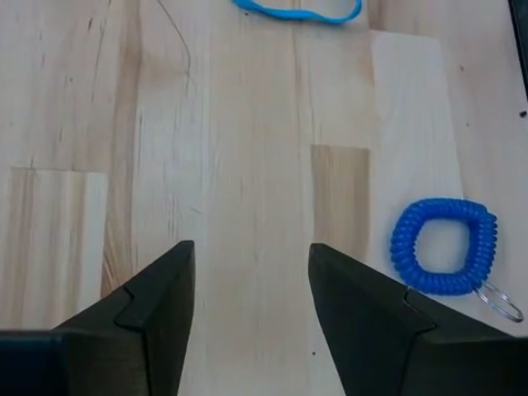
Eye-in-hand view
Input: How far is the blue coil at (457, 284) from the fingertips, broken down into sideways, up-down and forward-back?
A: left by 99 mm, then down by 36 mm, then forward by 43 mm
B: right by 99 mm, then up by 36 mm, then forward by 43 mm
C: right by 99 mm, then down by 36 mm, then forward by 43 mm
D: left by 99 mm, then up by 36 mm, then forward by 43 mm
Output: C: right by 99 mm, then down by 36 mm, then forward by 43 mm
